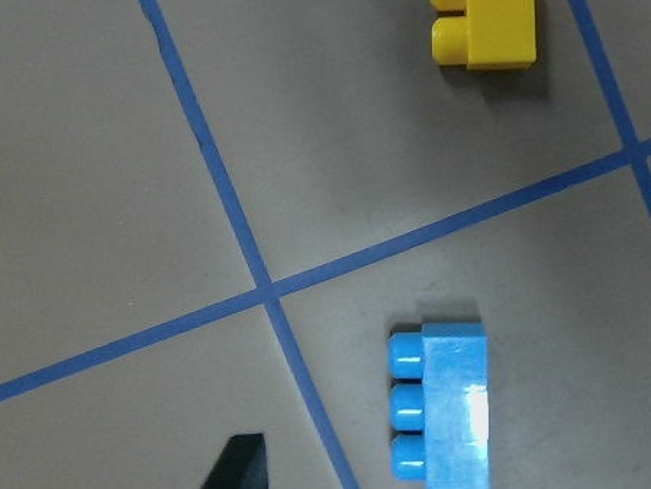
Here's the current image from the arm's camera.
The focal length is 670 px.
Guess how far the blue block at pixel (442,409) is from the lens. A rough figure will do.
~39 cm.
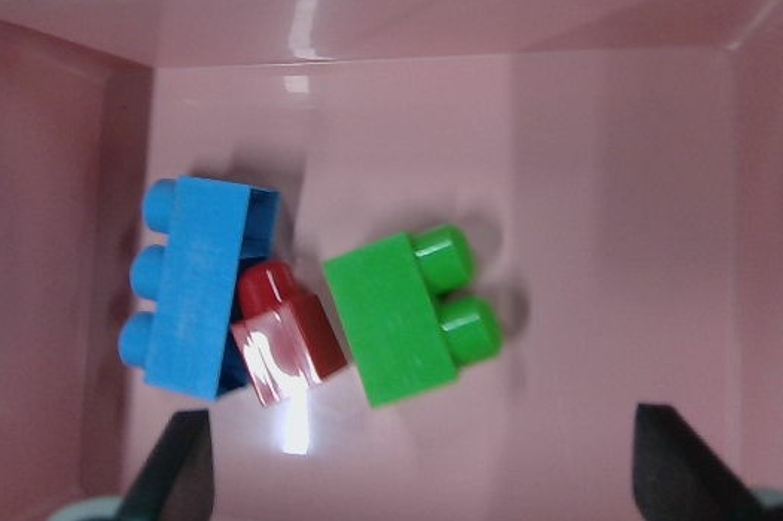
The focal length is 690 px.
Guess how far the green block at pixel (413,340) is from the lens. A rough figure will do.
~28 cm.
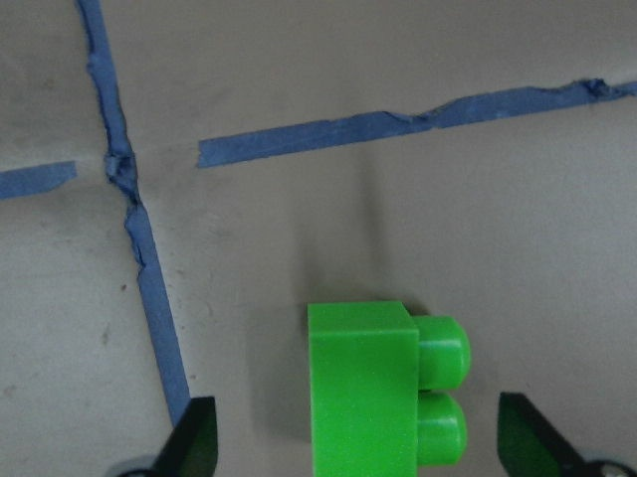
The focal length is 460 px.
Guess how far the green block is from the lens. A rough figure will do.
~16 cm.
